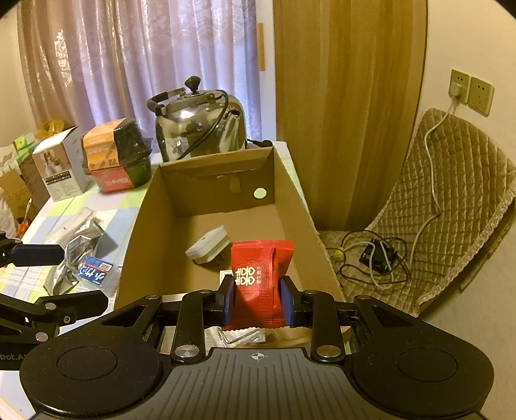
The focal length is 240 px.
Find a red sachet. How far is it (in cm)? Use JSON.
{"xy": [260, 284], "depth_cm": 13.5}
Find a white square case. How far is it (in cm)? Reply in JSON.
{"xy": [209, 249], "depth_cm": 34.4}
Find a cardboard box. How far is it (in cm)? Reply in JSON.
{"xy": [142, 233], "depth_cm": 29.3}
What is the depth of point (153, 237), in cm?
33.0
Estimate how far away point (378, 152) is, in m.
0.745
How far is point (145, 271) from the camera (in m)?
0.280
